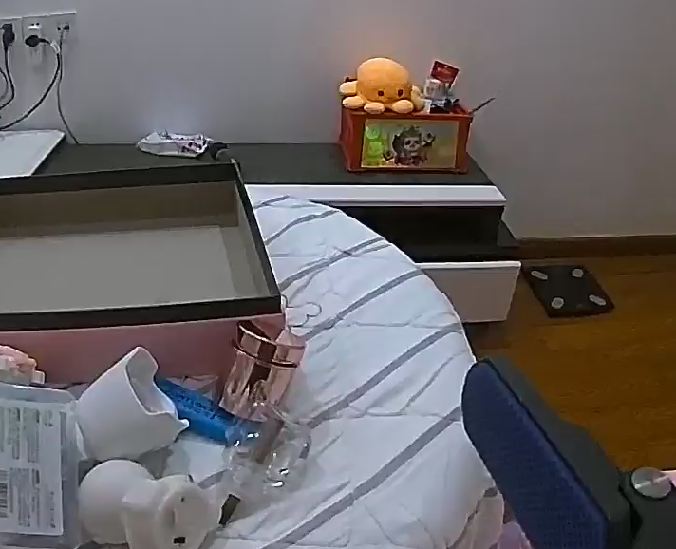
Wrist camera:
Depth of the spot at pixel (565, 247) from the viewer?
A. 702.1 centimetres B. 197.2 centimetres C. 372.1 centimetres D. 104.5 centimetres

B

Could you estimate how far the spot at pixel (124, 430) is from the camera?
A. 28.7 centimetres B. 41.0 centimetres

A

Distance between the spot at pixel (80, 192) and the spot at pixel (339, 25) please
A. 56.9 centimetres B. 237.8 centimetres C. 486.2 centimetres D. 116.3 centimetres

D

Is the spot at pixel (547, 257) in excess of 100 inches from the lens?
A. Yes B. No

B

